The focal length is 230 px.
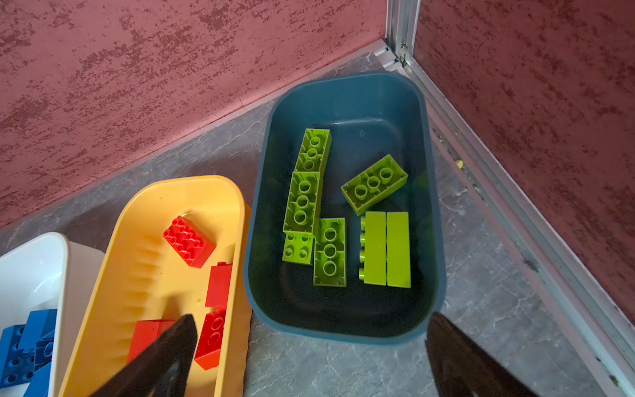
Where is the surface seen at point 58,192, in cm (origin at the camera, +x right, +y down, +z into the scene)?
(-47.6, -1.0, 40.8)

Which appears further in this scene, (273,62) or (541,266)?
(273,62)

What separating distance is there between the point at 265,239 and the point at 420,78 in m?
0.342

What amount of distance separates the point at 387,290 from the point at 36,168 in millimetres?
553

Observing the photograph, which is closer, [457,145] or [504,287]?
[504,287]

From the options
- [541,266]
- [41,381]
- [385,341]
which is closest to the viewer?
[385,341]

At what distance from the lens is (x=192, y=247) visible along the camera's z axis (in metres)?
0.279

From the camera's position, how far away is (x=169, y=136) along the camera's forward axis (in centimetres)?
39.6

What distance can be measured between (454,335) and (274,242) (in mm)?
197

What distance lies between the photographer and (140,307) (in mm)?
272

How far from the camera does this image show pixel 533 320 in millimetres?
210

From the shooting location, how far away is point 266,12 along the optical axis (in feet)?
0.985

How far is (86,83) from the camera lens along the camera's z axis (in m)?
0.287

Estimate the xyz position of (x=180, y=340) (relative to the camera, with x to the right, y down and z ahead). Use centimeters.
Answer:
(-4.9, 4.8, 8.2)

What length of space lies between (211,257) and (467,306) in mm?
278

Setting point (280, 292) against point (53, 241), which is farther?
point (53, 241)

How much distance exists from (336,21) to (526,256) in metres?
0.361

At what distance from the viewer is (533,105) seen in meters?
0.237

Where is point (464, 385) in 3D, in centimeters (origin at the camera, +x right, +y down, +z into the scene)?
(4.5, 5.4, 7.5)

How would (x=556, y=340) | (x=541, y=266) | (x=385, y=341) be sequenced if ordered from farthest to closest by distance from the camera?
(x=541, y=266) → (x=556, y=340) → (x=385, y=341)

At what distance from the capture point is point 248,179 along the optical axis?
323mm

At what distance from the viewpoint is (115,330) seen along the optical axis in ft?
0.803

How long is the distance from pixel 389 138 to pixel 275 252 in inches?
7.33
